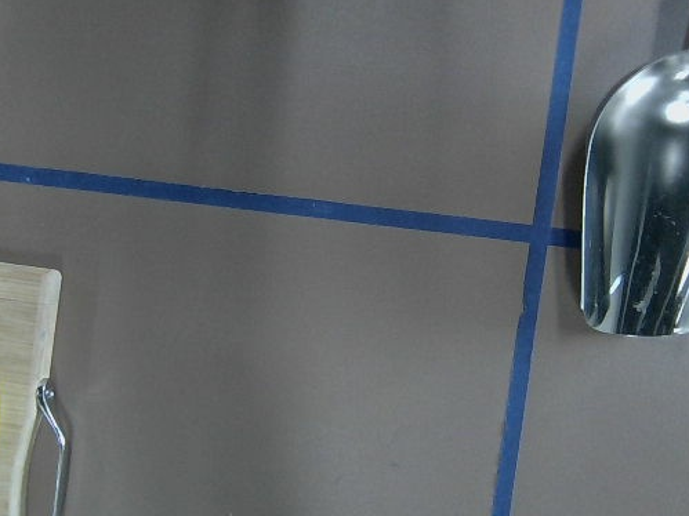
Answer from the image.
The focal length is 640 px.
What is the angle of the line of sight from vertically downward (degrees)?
3
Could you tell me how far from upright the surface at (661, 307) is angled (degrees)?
75
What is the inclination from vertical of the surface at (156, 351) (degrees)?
90
